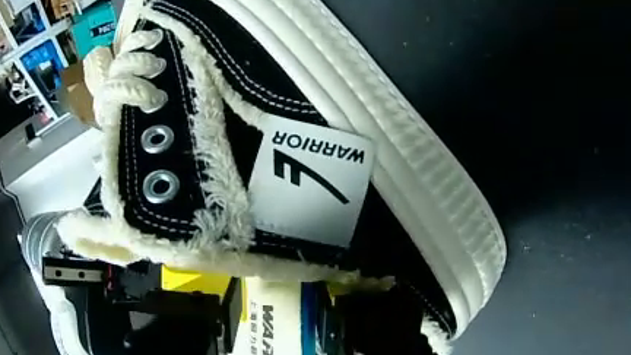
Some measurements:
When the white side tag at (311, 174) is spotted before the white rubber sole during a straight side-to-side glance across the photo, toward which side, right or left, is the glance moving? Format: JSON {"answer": "right"}
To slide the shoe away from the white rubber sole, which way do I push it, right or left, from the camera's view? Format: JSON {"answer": "left"}
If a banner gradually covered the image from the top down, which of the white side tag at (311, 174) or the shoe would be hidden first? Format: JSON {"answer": "the shoe"}
